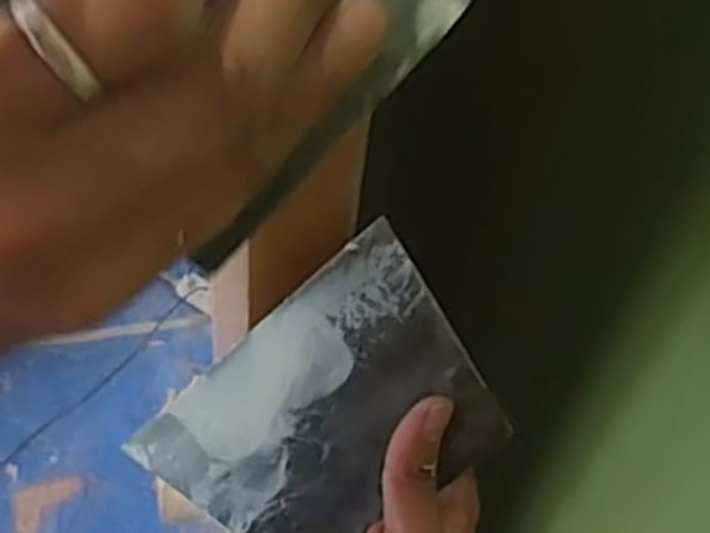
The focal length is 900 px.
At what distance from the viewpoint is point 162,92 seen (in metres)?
0.17

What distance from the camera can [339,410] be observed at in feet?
1.20

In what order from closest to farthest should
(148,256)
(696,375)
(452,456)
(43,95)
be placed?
1. (43,95)
2. (148,256)
3. (452,456)
4. (696,375)

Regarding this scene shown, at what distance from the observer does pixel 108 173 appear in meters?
0.17

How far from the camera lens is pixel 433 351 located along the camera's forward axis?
0.36 meters

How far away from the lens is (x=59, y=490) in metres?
1.69

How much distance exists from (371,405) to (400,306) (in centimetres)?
4.3

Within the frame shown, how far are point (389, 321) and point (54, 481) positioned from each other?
1.51 meters

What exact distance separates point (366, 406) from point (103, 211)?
8.19 inches

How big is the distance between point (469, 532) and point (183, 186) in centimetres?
23.4

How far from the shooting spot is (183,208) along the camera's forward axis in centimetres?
18.9

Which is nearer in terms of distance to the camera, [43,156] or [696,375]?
[43,156]

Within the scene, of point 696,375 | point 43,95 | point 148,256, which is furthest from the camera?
point 696,375

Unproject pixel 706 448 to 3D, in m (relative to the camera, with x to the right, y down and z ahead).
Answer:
(0.235, 0.122, 0.604)

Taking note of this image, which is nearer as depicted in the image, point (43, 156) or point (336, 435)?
point (43, 156)

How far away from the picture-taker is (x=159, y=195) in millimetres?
183

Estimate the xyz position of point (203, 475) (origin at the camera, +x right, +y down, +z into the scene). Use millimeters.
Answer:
(-64, 88, 377)

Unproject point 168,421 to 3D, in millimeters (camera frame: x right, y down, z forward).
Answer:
(-78, 65, 374)

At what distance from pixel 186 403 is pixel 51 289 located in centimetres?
20.2

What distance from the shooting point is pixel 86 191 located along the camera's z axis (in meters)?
0.17

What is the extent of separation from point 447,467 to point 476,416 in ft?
0.08

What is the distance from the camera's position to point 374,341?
1.182ft

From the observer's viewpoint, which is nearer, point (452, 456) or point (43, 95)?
point (43, 95)
